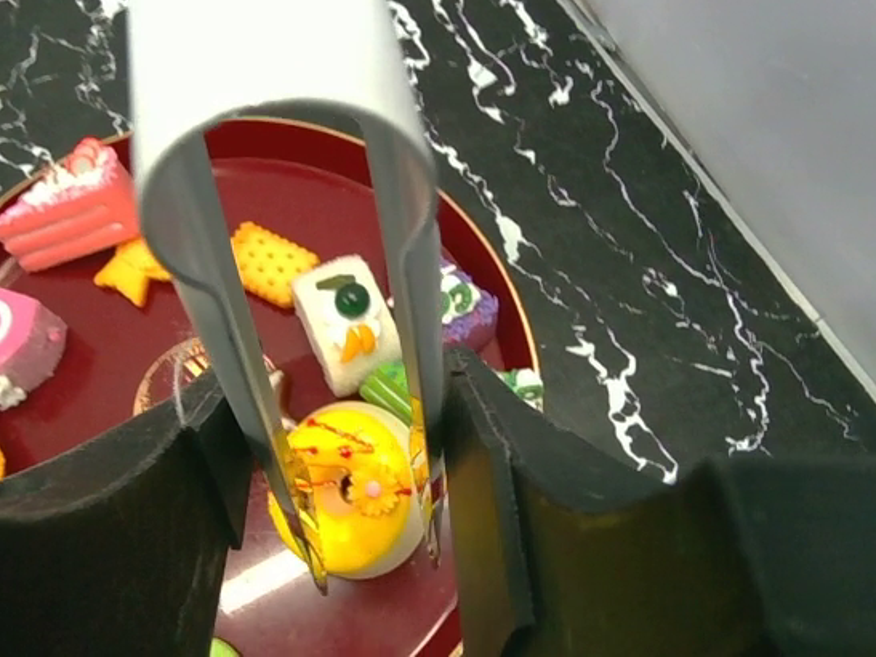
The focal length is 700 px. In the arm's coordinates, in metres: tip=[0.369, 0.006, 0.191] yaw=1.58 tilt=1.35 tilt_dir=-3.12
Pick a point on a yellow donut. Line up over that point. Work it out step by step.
Yellow donut: at (367, 511)
Going straight down, the gripper lands at: (349, 361)
Offset right in the image ~ -0.004 m
Offset up in the image ~ -0.012 m
Image right, in the arm's axes = (cos(yaw), sin(yaw)) = (cos(1.58), sin(1.58)) = (-0.009, 1.000)
Image up, in the arm's axes = (-sin(yaw), cos(yaw)) = (-1.000, -0.009)
Move = offset right * image right + offset up * image up = -0.004 * (-0.009, 1.000) + (-0.012) * (-1.000, -0.009) = (0.012, -0.004) m
Target = tip + move = (0.369, 0.006) + (0.012, -0.004) = (0.381, 0.002) m
Length of the move = sqrt(0.012**2 + (-0.004)**2) = 0.013 m
Already lined up (within 0.02 m)? 0.013 < 0.02, so yes
